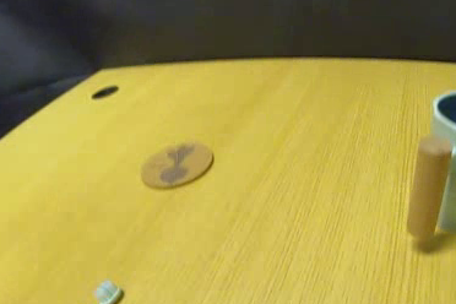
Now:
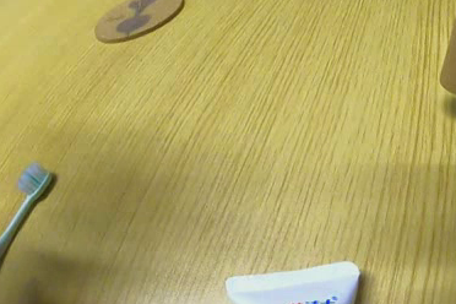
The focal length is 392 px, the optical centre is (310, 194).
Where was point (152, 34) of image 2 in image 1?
[191, 186]
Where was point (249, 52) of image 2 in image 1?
[269, 206]
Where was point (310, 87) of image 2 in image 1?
[315, 235]
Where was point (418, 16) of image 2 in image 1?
[395, 172]
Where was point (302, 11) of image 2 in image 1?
[307, 171]
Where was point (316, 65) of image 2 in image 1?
[319, 218]
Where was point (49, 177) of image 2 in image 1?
[119, 292]
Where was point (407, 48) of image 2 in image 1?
[385, 200]
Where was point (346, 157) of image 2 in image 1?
[342, 286]
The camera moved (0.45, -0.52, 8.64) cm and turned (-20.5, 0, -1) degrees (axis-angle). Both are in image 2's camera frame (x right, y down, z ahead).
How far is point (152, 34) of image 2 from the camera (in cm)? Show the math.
Same point in image 1: (191, 186)
Lens distortion: too large to triangulate
Depth by eye: about 25.7 cm
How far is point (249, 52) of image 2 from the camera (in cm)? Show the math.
Same point in image 1: (269, 206)
Lens distortion: too large to triangulate
Depth by eye: about 23.4 cm
